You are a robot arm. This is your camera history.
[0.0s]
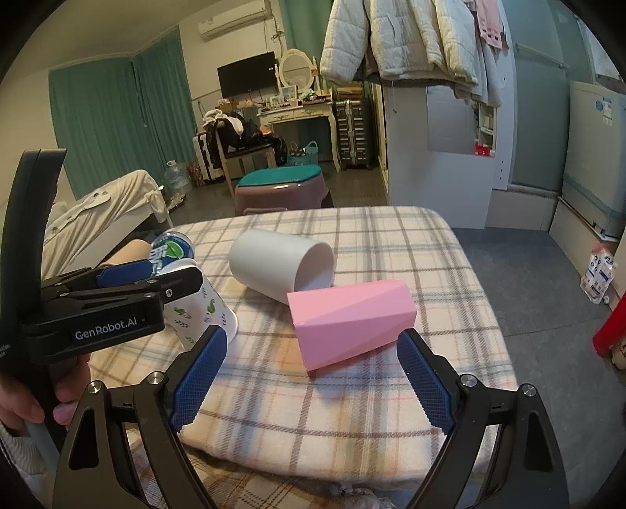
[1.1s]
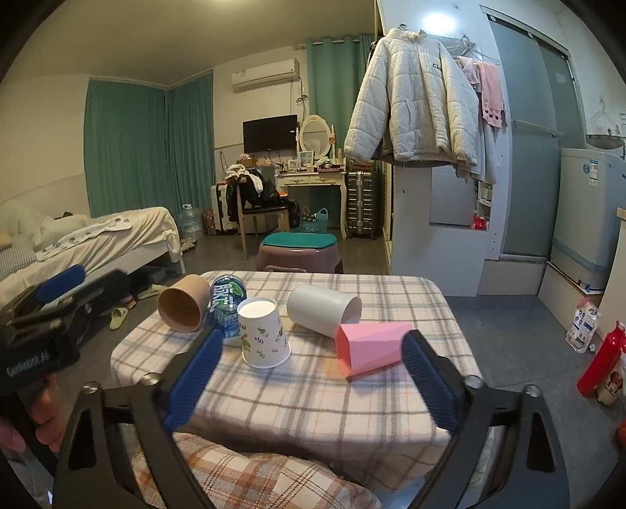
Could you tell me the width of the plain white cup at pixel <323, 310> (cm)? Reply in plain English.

The breadth of the plain white cup at pixel <323, 310> is about 6.6 cm.

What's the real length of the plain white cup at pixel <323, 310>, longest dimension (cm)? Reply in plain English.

The object referred to as the plain white cup at pixel <323, 310> is roughly 11.7 cm long.

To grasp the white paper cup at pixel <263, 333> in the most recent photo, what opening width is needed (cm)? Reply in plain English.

The true width of the white paper cup at pixel <263, 333> in the most recent photo is 5.9 cm.

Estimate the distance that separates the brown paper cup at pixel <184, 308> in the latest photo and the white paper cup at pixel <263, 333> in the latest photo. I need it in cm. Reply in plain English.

Going straight from the brown paper cup at pixel <184, 308> in the latest photo to the white paper cup at pixel <263, 333> in the latest photo covers 23.6 cm.

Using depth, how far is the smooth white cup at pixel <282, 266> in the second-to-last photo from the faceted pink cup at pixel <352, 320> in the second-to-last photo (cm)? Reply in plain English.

The direct distance between the smooth white cup at pixel <282, 266> in the second-to-last photo and the faceted pink cup at pixel <352, 320> in the second-to-last photo works out to 8.3 cm.

